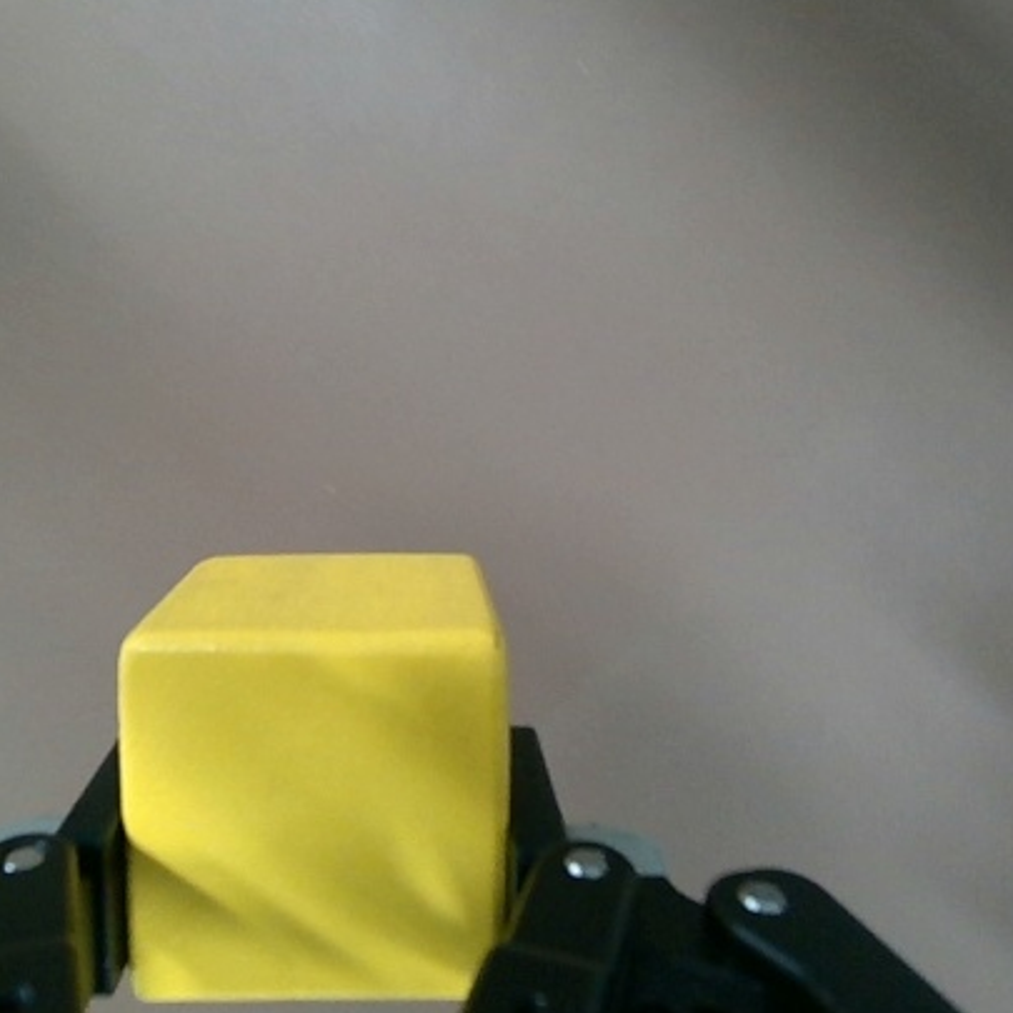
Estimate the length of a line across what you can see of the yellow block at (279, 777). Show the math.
Actual size ≈ 5.0 cm
Edges: (123, 777), (506, 777)
Apparent size = 506 − 123 = 383 px
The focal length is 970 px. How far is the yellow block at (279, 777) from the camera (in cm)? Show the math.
Depth = focal length × actual size ÷ apparent size = 970 × 5.0 ÷ 383 = 12.7 cm
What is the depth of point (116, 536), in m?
0.549
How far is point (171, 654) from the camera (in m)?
0.124
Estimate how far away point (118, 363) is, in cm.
53.7
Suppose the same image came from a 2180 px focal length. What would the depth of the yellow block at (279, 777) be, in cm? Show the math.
Depth = focal length × actual size ÷ apparent size = 2180 × 5.0 ÷ 383 = 28.5 cm
